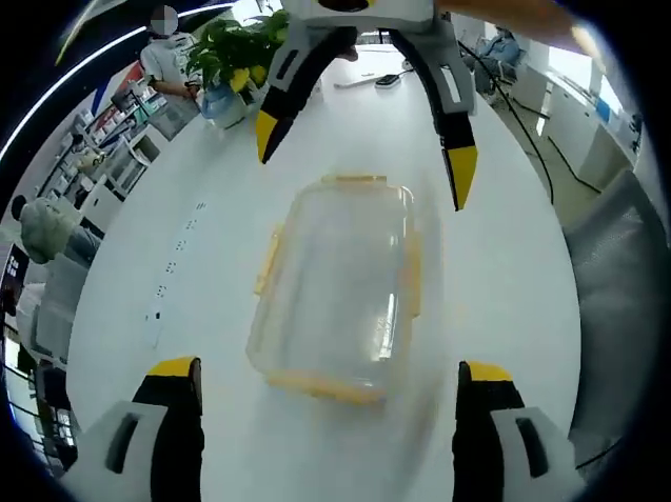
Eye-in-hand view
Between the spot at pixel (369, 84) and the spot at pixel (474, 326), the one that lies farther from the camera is the spot at pixel (369, 84).
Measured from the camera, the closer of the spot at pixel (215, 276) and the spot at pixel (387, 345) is the spot at pixel (387, 345).
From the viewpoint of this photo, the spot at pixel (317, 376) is 18.4 cm away.
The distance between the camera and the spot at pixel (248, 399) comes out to 18.0 cm.
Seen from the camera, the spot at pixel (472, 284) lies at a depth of 19.9 cm.
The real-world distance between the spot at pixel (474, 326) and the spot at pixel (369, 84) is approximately 66.1 cm.
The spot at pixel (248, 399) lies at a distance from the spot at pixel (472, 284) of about 26.2 cm.
